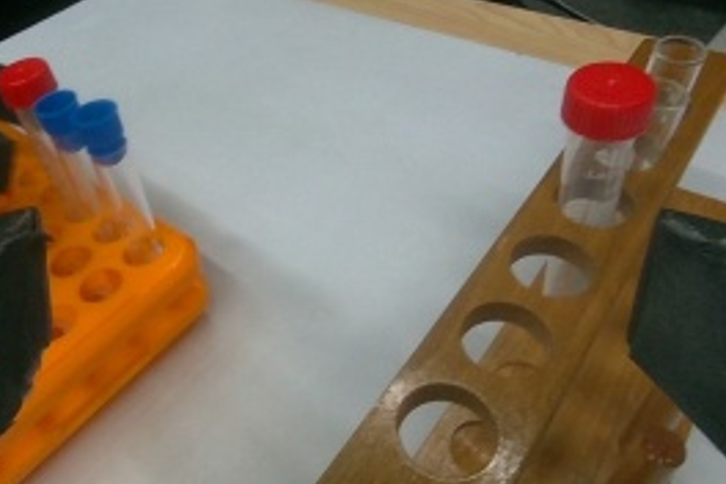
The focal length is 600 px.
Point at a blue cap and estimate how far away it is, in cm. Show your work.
Pixel: (97, 116)
Opposite edges: (93, 103), (110, 164)
Apparent size = sqrt((110 - 93)^2 + (164 - 103)^2) = 63 px
Actual size ≈ 2.2 cm
Distance = focal length * actual size / apparent size = 600 * 2.2 / 63 = 21.0 cm
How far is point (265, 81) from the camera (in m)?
0.425
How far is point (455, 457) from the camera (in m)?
0.201
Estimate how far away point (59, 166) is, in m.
0.249
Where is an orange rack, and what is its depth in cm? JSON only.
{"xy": [130, 301], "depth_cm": 22.9}
